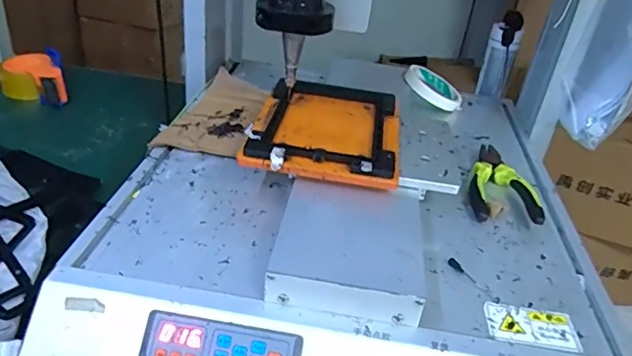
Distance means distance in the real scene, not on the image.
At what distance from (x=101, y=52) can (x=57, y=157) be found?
1409mm

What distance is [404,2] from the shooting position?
2.183m

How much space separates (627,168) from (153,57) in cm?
172.0

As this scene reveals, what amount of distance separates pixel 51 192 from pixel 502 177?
1.819ft

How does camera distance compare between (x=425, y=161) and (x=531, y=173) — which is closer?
(x=425, y=161)

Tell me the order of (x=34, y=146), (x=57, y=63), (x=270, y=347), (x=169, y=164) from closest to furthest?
(x=270, y=347) → (x=169, y=164) → (x=34, y=146) → (x=57, y=63)

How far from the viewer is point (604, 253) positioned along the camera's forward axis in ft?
5.322

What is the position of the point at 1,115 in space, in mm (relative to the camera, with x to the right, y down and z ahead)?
(-544, -108, 890)

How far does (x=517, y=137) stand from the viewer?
0.724m

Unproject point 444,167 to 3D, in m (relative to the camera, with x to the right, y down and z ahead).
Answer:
(0.132, -0.011, 0.529)

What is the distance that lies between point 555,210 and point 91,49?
1.965 meters

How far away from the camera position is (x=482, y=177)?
0.571 meters

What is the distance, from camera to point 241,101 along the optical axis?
680 millimetres

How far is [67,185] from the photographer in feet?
2.199

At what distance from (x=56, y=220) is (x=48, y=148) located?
21.6 centimetres

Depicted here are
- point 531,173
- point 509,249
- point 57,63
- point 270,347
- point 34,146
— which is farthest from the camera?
point 57,63

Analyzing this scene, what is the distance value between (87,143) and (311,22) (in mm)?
488

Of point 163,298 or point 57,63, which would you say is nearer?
point 163,298

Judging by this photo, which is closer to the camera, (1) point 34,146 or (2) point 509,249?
(2) point 509,249

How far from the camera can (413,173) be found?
1.685 ft

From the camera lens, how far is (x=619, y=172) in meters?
1.482

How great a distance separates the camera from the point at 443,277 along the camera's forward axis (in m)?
0.445

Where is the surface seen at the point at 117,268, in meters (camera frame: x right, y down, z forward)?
(-0.160, 0.073, 0.414)
